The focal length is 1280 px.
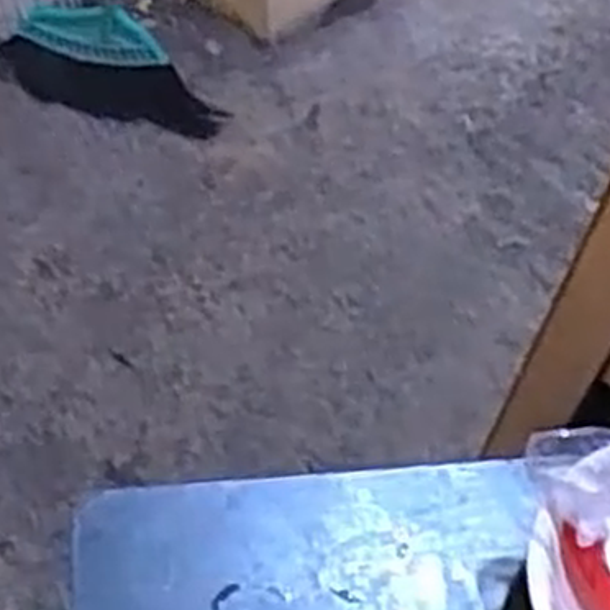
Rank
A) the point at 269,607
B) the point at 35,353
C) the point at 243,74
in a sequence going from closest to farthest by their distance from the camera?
the point at 269,607 < the point at 35,353 < the point at 243,74

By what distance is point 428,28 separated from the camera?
1.75 metres

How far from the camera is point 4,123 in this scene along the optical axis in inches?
65.01

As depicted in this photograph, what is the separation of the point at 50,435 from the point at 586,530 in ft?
2.97

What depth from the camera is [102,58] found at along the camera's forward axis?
1.65m

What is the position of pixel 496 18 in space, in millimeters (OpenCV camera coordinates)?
(272, -407, 1806)

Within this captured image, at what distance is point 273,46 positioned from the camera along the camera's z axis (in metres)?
1.73

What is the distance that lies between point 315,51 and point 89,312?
48.6cm

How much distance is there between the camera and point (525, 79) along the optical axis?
1.75m

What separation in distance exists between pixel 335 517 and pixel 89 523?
13.7 cm

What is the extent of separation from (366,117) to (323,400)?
420 millimetres

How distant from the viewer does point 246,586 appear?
28.17 inches

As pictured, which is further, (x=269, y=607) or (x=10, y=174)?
(x=10, y=174)

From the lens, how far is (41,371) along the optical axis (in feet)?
4.96

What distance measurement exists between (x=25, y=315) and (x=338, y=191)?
0.43 meters

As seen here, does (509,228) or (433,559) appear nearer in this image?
(433,559)

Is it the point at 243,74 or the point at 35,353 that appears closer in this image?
the point at 35,353

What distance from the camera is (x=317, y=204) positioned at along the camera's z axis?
1.65 metres

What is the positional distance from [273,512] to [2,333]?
87.5cm

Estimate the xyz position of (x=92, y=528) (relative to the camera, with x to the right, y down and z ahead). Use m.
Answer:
(-0.118, 0.123, 0.720)

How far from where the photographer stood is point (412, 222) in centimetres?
164.8

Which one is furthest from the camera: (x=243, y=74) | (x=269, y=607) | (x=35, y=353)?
(x=243, y=74)

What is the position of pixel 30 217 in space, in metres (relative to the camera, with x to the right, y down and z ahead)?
(-0.349, -0.111, 1.609)
